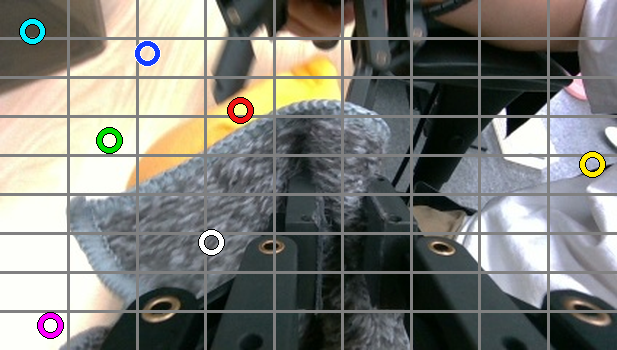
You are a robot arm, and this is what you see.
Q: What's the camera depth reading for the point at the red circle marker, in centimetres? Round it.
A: 13
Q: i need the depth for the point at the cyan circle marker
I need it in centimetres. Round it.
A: 23
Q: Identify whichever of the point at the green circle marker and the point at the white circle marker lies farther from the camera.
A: point at the green circle marker
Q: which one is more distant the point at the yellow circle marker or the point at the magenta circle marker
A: point at the yellow circle marker
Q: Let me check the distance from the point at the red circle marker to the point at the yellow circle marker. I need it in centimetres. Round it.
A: 198
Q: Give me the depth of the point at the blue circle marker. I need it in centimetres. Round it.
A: 30
